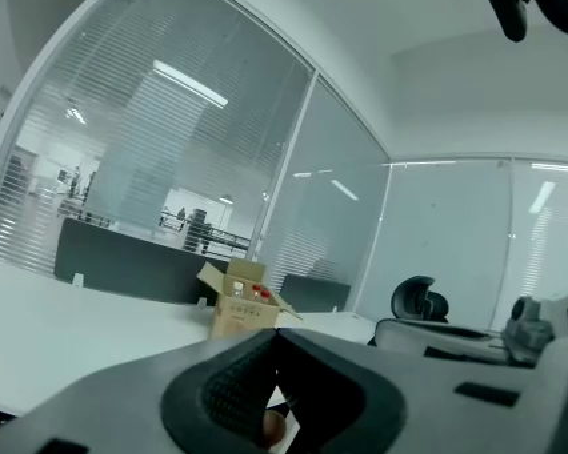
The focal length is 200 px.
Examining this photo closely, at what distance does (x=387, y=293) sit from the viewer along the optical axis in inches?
65.53

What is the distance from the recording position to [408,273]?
1586 millimetres

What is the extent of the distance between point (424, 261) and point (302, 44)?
1.925 metres

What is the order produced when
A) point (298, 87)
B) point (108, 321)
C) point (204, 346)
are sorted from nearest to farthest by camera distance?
point (204, 346), point (108, 321), point (298, 87)

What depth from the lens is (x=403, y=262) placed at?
1.647 metres

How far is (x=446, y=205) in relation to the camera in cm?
150.2

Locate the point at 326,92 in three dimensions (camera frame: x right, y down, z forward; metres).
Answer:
(0.315, -0.982, 1.295)

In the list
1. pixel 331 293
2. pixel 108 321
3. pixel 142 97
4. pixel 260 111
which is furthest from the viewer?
pixel 331 293

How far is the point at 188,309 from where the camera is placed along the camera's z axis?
2.638ft

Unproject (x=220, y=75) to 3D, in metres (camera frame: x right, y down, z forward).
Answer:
(-0.308, -0.761, 0.831)

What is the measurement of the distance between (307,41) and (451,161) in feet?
5.269

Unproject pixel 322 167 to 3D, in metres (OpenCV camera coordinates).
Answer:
(0.263, -0.412, 1.339)

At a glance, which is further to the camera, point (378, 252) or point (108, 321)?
point (378, 252)

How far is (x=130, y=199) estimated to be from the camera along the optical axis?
700 mm

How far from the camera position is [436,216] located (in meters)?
1.541

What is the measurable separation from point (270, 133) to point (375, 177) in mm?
1206

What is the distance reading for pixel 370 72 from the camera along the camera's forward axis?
5.315ft

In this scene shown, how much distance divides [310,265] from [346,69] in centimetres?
161.1

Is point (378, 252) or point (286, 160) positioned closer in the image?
point (286, 160)

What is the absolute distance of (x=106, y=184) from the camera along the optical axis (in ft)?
2.068

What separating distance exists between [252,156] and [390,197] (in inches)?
60.09

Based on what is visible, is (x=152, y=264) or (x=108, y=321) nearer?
(x=108, y=321)

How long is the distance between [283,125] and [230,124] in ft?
1.109
